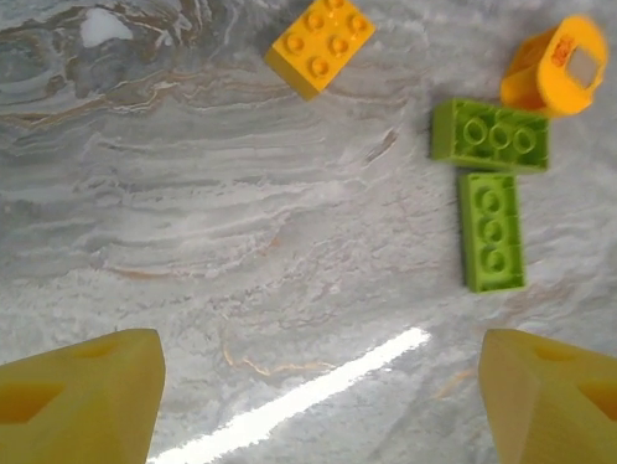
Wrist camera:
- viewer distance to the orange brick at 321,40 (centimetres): 23.5
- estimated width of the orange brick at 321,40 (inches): 1.2
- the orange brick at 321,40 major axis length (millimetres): 50
